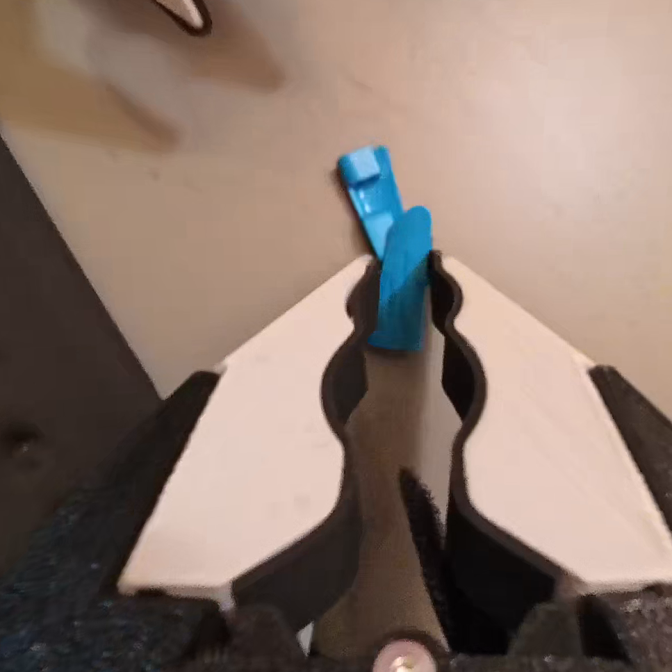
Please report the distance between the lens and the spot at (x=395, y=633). About 154mm
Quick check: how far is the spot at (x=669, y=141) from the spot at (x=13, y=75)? About 187mm
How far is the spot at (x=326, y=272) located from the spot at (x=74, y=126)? About 77mm
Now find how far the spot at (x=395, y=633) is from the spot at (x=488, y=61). About 165mm
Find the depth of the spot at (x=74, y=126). About 159mm
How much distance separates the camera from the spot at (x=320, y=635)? About 157mm
